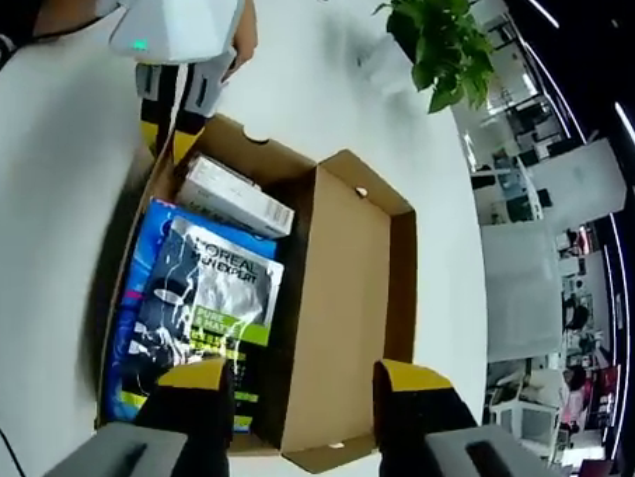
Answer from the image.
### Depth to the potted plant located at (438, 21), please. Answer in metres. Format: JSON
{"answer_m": 0.456}

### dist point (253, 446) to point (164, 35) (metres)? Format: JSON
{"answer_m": 0.303}

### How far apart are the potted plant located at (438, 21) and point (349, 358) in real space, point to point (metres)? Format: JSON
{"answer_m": 0.635}

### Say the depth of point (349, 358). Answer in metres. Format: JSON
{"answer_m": 0.298}

